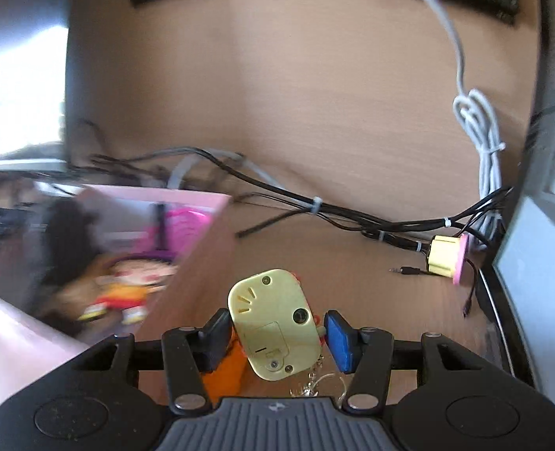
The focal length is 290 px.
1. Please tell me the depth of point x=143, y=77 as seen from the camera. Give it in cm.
36.0 cm
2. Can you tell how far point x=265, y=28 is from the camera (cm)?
28.9 cm
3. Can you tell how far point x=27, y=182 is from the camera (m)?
0.466 m
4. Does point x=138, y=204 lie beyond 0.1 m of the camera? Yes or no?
yes
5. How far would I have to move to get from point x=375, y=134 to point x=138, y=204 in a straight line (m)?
0.275 m
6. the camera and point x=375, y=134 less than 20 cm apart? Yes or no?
no
